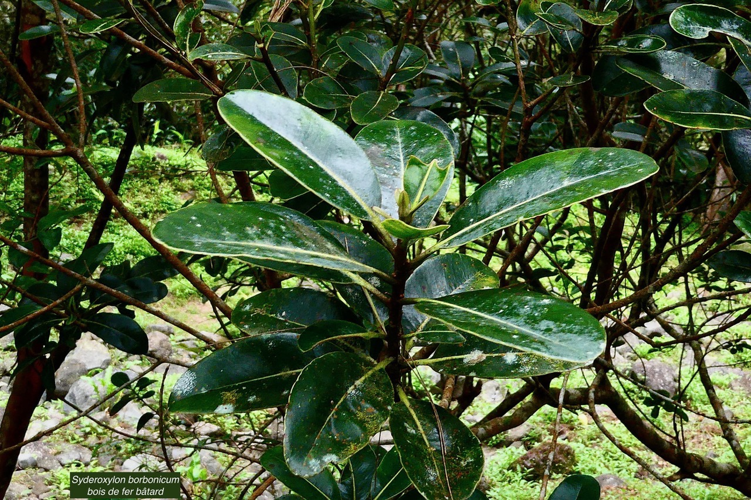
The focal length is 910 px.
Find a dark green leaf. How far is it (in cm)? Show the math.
Position in the image: (254, 235)
Endpoints: (159, 221), (375, 269)
Span in pixels = √((375 − 159)² + (269 − 221)²) = 221 px
Actual span ≈ 14.5 cm
Distance = focal length × actual span / span in pixels = 910 × 14.5 / 221 = 59.7 cm
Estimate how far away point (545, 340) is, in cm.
57.7
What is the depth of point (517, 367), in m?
0.639
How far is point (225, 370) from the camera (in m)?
0.660
